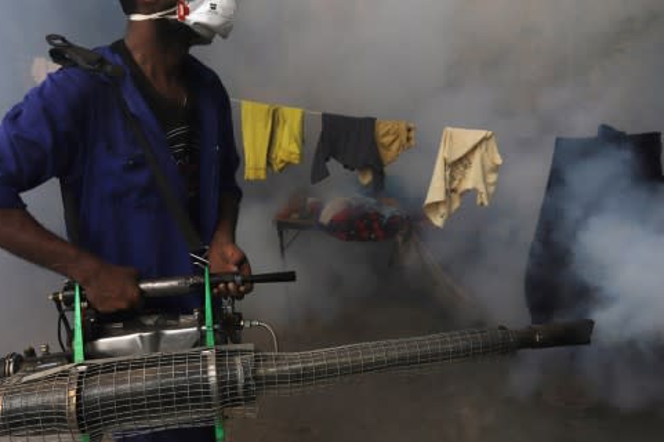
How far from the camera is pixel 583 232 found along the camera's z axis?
3346mm

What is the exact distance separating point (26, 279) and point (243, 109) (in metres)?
3.73

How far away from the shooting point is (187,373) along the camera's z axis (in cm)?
131

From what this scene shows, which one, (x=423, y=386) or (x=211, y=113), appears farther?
(x=423, y=386)

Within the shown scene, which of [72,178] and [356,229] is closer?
[72,178]

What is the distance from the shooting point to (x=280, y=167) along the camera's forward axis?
4.26 m

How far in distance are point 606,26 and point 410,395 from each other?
14.1 feet

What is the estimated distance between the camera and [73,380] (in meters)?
1.29

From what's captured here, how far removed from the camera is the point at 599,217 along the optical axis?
331 cm

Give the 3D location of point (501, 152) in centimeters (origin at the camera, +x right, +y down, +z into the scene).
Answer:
(178, -70, 455)

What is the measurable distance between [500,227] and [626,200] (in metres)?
1.65

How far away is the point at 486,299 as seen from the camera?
4.96 m

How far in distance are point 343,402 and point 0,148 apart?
302 cm

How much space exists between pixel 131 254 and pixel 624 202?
11.1 feet

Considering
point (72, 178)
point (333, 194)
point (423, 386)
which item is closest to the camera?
point (72, 178)

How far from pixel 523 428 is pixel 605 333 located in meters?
0.95

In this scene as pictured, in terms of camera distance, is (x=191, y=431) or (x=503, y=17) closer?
(x=191, y=431)

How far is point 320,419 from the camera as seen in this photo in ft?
11.5

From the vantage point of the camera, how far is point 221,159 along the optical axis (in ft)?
7.01

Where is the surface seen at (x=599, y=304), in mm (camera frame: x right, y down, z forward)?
(2018, 632, 3210)

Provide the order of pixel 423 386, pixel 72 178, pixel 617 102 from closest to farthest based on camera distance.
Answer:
pixel 72 178 < pixel 423 386 < pixel 617 102

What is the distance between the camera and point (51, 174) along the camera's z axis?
1.60 m

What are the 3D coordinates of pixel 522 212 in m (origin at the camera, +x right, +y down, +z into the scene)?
(2.05, -0.09, 4.64)
